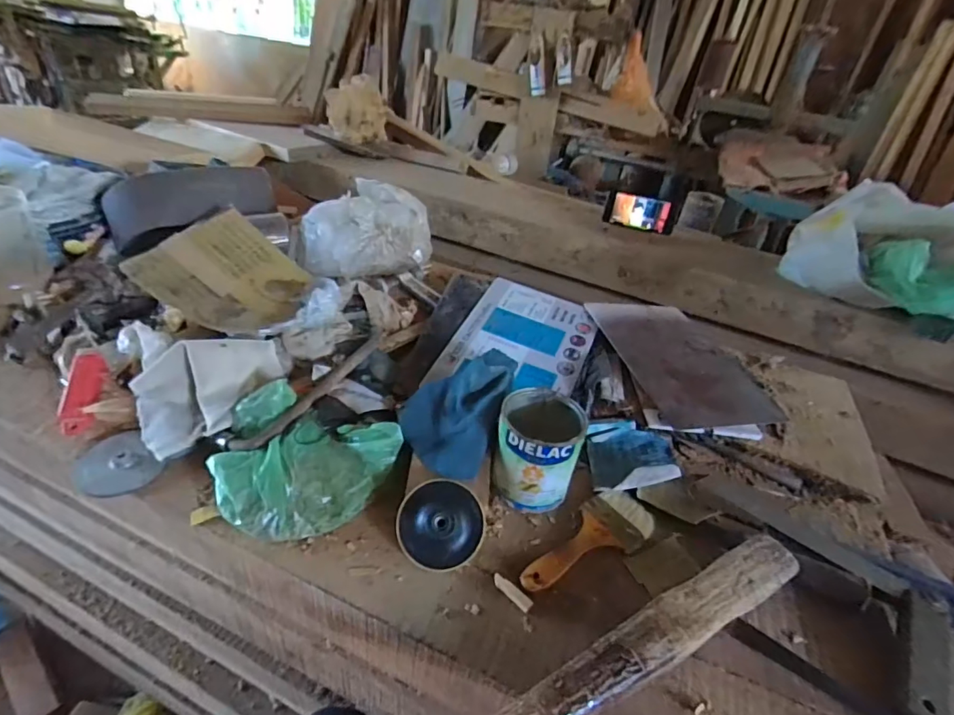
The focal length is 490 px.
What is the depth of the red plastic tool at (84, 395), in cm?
61.3
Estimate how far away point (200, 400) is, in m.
0.567
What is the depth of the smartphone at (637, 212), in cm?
111.1
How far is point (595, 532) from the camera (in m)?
0.540
